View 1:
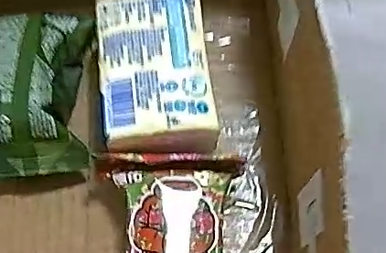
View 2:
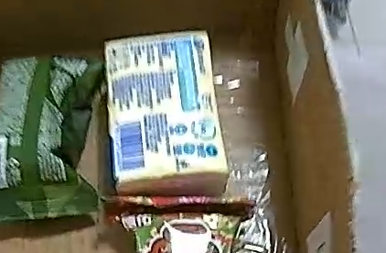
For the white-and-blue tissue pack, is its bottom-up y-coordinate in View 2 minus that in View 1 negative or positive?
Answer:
Negative.
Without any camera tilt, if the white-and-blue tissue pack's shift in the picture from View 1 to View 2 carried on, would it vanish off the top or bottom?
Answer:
Bottom.
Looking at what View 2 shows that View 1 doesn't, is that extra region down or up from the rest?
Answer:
Up.
